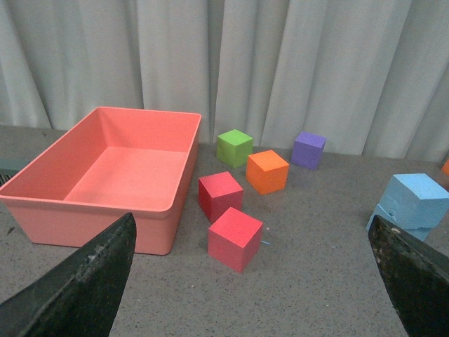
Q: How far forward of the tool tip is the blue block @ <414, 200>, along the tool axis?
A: approx. 24.1 centimeters
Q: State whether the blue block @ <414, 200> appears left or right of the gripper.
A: right
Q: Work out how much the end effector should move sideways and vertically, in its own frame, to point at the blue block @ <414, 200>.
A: right by 25.9 centimeters, down by 16.3 centimeters
